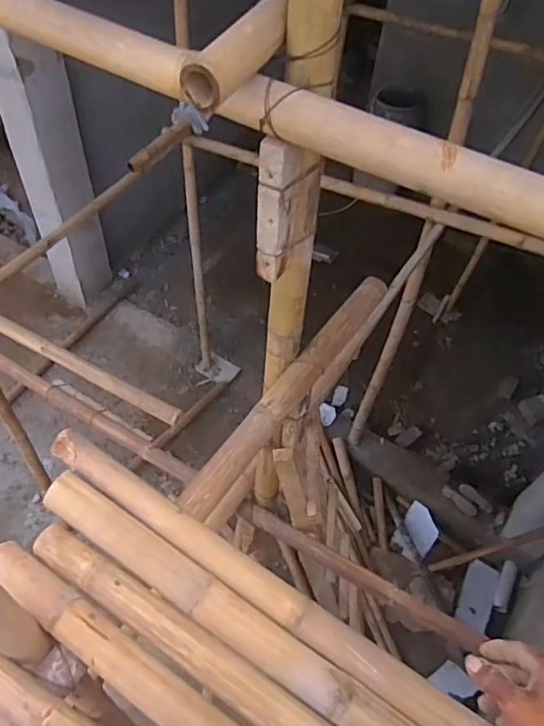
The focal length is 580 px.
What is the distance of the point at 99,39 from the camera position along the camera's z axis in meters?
0.77

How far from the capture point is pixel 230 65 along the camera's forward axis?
644mm

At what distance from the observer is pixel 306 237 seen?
0.92m

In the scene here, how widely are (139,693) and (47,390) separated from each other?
1359mm

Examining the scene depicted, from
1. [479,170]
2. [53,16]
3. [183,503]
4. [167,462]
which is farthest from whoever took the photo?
[167,462]

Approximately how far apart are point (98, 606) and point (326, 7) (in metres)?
0.82

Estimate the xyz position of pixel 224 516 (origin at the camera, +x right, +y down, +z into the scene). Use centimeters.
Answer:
(-13.6, 43.1, 160.7)

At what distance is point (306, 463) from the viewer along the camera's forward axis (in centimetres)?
164.5

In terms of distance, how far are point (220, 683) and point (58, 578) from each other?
11.06 inches

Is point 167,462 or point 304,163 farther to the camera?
point 167,462

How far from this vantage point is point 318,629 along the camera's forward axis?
815 mm

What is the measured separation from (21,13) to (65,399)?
128.4 cm

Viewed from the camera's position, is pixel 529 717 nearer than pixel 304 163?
Yes

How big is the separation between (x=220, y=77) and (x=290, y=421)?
32.11 inches

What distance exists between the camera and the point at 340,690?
76.6 cm

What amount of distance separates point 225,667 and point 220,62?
2.464 feet

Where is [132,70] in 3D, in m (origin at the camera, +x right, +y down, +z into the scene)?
(-0.184, -0.380, 0.771)

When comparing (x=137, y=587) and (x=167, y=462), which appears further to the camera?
(x=167, y=462)

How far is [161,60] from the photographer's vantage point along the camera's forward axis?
2.477 ft

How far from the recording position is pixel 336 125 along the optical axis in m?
0.70

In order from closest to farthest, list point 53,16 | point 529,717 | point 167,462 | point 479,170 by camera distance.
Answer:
point 529,717 → point 479,170 → point 53,16 → point 167,462

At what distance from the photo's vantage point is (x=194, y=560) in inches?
33.22

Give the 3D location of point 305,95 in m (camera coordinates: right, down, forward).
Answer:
(0.038, -0.311, 0.703)
